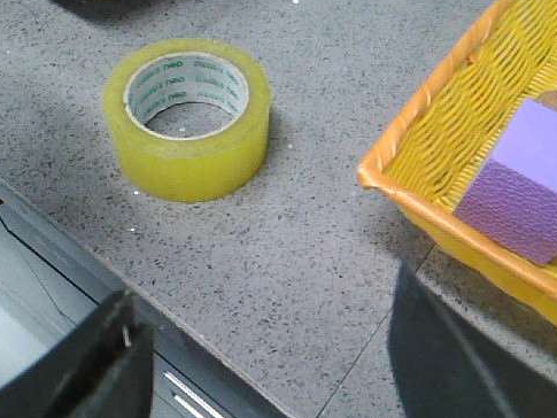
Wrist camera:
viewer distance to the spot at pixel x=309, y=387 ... 12.4 inches
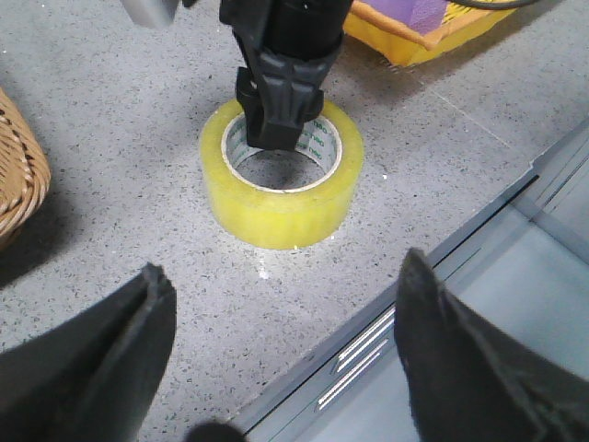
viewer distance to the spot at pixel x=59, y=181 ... 13.2 inches
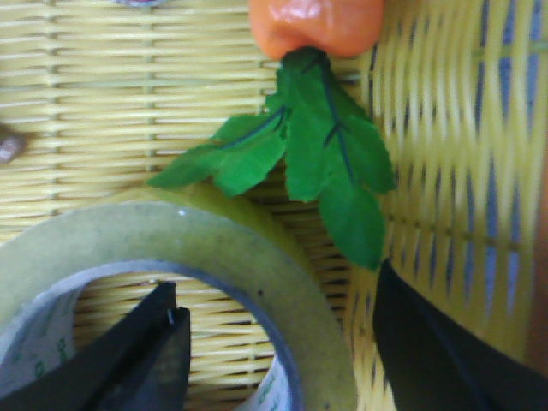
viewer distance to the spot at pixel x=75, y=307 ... 6.2 inches
